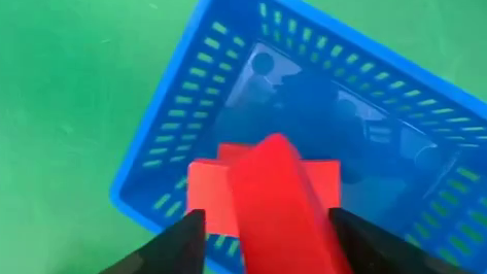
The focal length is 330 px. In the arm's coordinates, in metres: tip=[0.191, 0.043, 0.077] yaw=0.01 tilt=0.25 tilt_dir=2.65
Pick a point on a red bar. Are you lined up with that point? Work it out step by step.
Red bar: at (288, 255)
Spot straight below the gripper: (265, 221)
Error right in the image ~ 0.009 m
Error up in the image ~ 0.003 m
Image right, in the arm's axes = (cos(yaw), sin(yaw)) = (cos(0.01), sin(0.01)) = (1.000, 0.010)
Image up, in the arm's axes = (-sin(yaw), cos(yaw)) = (-0.010, 1.000)
Move = error right * image right + error up * image up = 0.009 * (1.000, 0.010) + 0.003 * (-0.010, 1.000) = (0.009, 0.003) m
Goal = tip + move = (0.191, 0.043) + (0.009, 0.003) = (0.200, 0.046) m
Distance to move = sqrt(0.009**2 + 0.003**2) = 0.009 m
Lined up (within 0.02 m)? 0.009 < 0.02, so yes
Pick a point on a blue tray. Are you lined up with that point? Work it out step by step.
Blue tray: at (479, 183)
Spot straight below the gripper: (265, 221)
Error right in the image ~ 0.089 m
Error up in the image ~ 0.000 m
Image right, in the arm's axes = (cos(yaw), sin(yaw)) = (cos(0.01), sin(0.01)) = (1.000, 0.010)
Image up, in the arm's axes = (-sin(yaw), cos(yaw)) = (-0.010, 1.000)
Move = error right * image right + error up * image up = 0.089 * (1.000, 0.010) + 0.000 * (-0.010, 1.000) = (0.089, 0.001) m
Goal = tip + move = (0.191, 0.043) + (0.089, 0.001) = (0.280, 0.044) m
Distance to move = sqrt(0.089**2 + 0.001**2) = 0.089 m
Lined up (within 0.02 m)? 0.089 >= 0.02, so no
